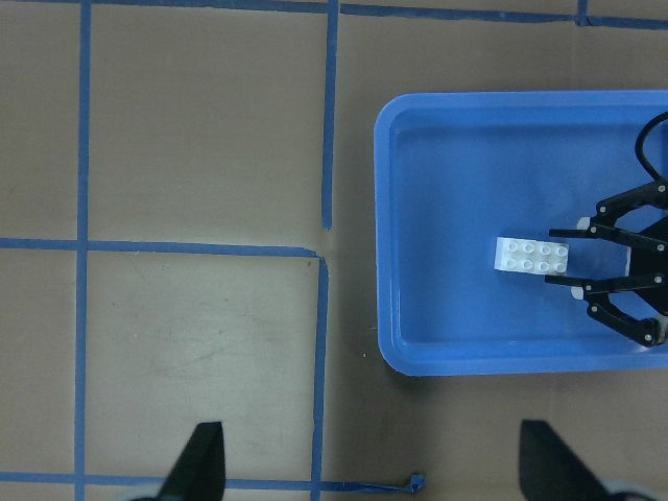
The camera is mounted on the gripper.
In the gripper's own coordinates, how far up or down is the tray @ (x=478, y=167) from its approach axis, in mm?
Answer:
up by 105
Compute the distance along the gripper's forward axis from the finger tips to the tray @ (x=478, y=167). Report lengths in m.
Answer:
0.337
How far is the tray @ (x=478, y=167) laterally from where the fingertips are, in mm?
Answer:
right by 126
